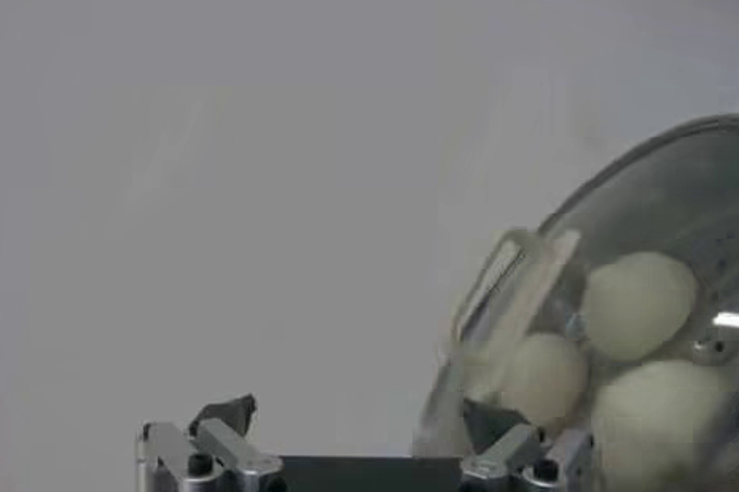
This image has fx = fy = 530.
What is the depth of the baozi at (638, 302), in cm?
37.2
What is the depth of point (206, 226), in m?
0.624
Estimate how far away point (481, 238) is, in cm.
66.9
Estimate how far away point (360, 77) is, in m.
0.664
